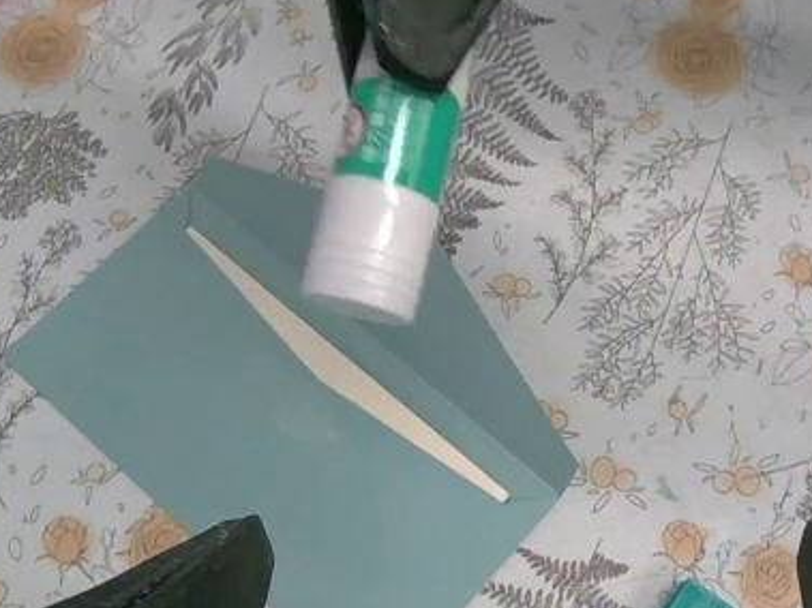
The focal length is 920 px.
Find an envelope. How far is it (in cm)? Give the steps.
Location: (236, 452)
Edge pixels: (141, 229), (502, 565)
Size in the image = √((502 − 141)² + (565 − 229)²) = 493 px
True size ≈ 21.9 cm
Distance = focal length × true size ÷ size in the image = 920 × 21.9 ÷ 493 = 40.9 cm
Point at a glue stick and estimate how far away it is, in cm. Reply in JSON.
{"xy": [376, 228], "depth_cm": 15.0}
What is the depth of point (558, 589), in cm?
37.5
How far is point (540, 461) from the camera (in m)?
0.387
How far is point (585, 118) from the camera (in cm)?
43.5
